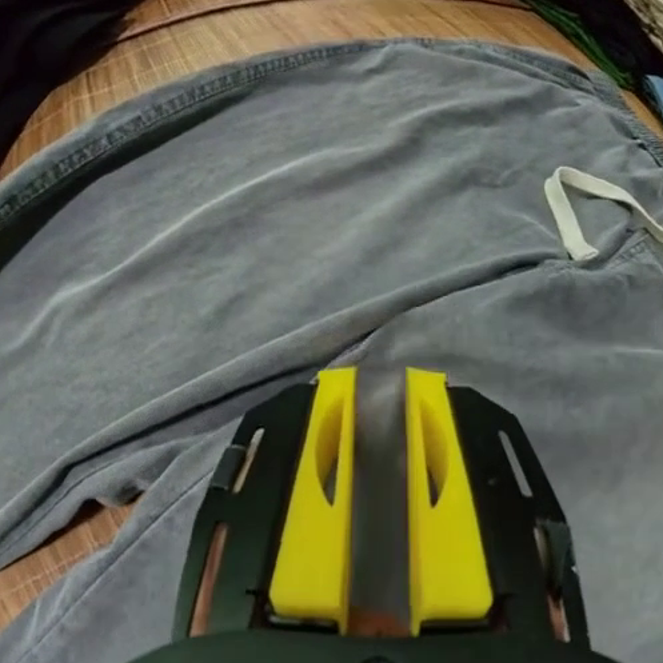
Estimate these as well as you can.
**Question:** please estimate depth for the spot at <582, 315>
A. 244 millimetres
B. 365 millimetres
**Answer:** A.

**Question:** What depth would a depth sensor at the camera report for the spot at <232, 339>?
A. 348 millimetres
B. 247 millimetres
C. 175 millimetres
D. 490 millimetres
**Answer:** B.

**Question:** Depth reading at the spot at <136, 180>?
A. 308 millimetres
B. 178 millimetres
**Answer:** A.

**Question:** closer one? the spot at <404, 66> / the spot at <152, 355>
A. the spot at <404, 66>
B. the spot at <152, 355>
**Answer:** B.

